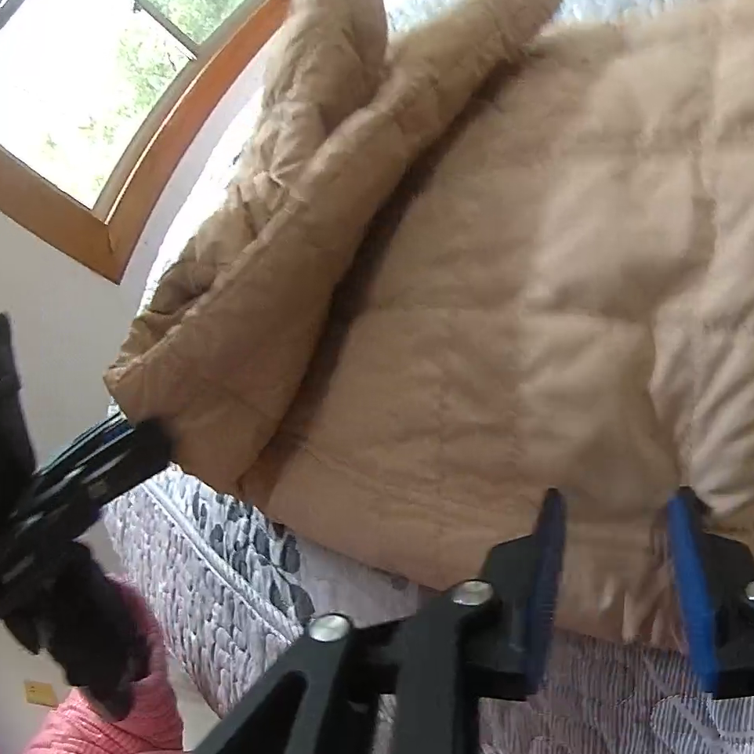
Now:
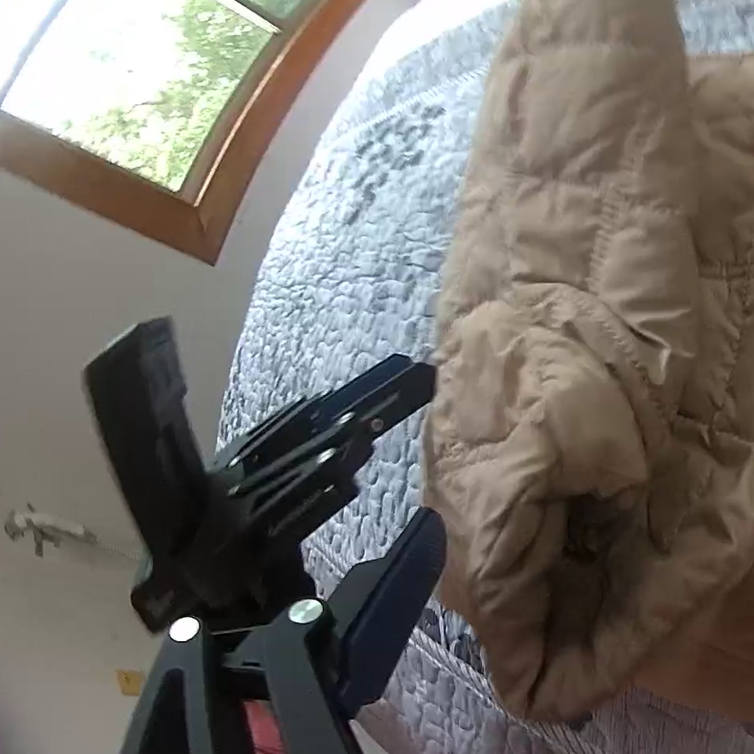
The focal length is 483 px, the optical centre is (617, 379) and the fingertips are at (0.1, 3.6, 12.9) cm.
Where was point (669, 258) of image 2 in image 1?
[300, 131]
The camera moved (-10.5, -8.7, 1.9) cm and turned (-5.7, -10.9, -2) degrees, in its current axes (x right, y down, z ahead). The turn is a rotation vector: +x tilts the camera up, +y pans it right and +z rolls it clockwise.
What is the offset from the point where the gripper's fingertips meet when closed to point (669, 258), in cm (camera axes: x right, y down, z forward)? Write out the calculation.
In image 1: (300, 131)
Lens distortion: too large to triangulate
Depth ≈ 14.2 cm
Right of the camera ≈ 1.6 cm
Down from the camera ≈ -3.7 cm
From the fingertips = (right, down, depth) − fingertips = (1.6, -3.7, 14.2) − (0.1, 3.6, 12.9) = (1.5, -7.3, 1.3) cm
Between the fingers? no
